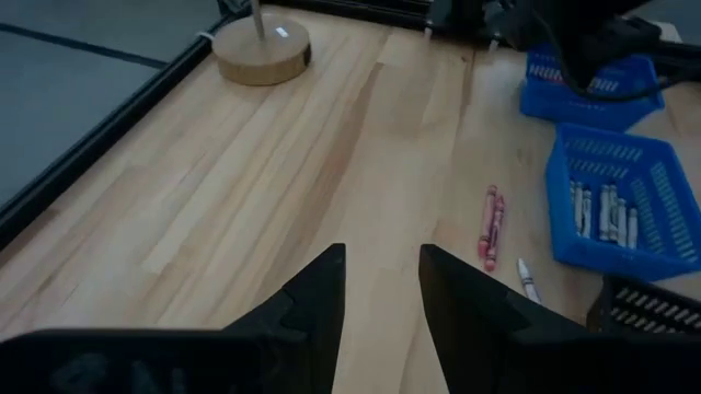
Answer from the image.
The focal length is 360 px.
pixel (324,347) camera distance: 71 mm
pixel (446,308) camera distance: 84 mm
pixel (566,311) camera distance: 310 mm
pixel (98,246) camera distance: 340 mm
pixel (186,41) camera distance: 2133 mm
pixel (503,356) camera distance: 60 mm
